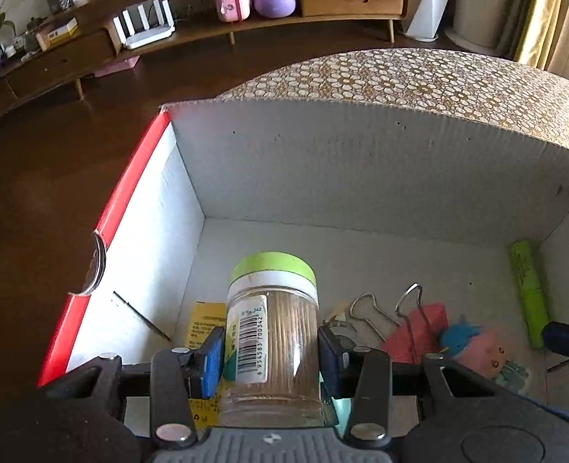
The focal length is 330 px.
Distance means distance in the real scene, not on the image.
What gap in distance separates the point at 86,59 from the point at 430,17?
5.464ft

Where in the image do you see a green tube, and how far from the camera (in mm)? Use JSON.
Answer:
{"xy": [528, 292], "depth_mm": 189}

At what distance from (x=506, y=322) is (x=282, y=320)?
16.9cm

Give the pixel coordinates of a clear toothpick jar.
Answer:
(273, 314)

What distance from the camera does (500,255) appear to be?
216 millimetres

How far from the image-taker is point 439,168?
182 millimetres

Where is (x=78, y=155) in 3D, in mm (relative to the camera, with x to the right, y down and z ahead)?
(-808, -315, 1111)

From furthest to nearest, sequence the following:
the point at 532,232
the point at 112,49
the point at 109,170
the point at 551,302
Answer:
the point at 112,49
the point at 109,170
the point at 532,232
the point at 551,302

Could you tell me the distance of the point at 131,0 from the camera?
1118mm

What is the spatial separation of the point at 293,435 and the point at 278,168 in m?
0.17

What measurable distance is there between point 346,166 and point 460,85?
29.0 centimetres

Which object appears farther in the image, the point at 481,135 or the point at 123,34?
the point at 123,34

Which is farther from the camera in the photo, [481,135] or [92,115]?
[92,115]

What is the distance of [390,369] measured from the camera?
0.08 metres

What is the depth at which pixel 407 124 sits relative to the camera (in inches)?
6.44

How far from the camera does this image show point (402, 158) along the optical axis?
0.597 ft

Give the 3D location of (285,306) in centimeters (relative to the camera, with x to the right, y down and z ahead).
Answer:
(0.1, 3.0, 13.1)

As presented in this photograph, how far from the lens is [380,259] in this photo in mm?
221

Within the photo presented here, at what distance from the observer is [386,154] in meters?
0.18

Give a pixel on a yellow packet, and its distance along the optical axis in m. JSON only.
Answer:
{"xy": [204, 319], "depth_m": 0.171}
